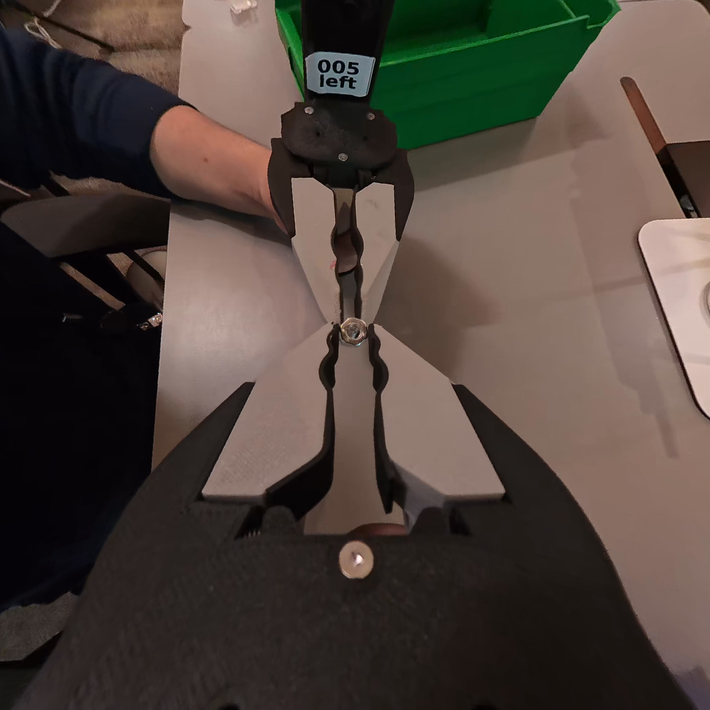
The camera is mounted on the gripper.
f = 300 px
Query: Could you tell me how far apart the nut at pixel (352, 332) and the white tray at pixel (680, 291) really are, in centimeters? Answer in JSON.
Result: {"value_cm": 37.4}
Query: Is the nut at pixel (352, 332) further back in the scene than the green bin at pixel (480, 69)? Answer in JSON.
Result: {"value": false}
Query: How much more depth does point (135, 245) have than the white tray at pixel (680, 291), in centimeters? Answer in JSON.
Result: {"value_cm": 9.2}
Query: Work out how far point (117, 84) is from the camera's viewpoint. [centimeters] Answer in JSON.
Result: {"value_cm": 27.6}
Query: From this vantage point, how far off is point (616, 84), in centimeters? Answer in JSON.
Result: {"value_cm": 39.6}
Query: Give me the direct distance from point (432, 176) to the green bin at pixel (480, 69). [centimeters] Answer in JSON.
Result: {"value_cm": 9.6}
Query: what depth is point (432, 176) at
[centimeters] Answer in JSON.
Result: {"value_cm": 35.2}
